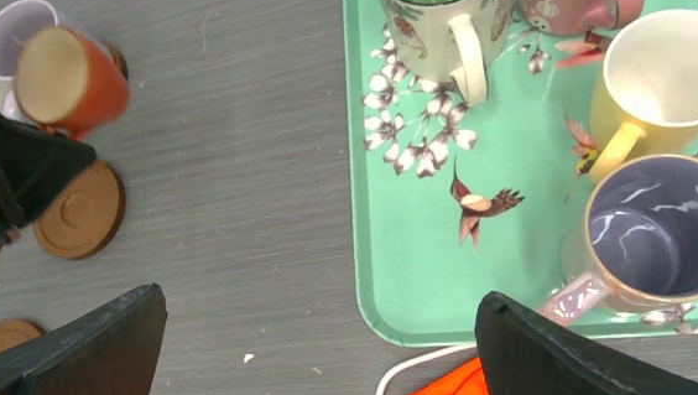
<question>How much distance separates the camera from the marbled lilac-inside cup at (x=663, y=235) (inches)? Format: JSON</question>
<answer>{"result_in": 15.7}</answer>
<question>For this image, is the teal floral tray at (x=428, y=291) less than 30 in away from the camera? Format: JSON</question>
<answer>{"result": true}</answer>
<question>Please tell me the depth of the yellow cup at (x=670, y=74) as seen from the camera. (in inches) Format: JSON</question>
<answer>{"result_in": 15.5}</answer>
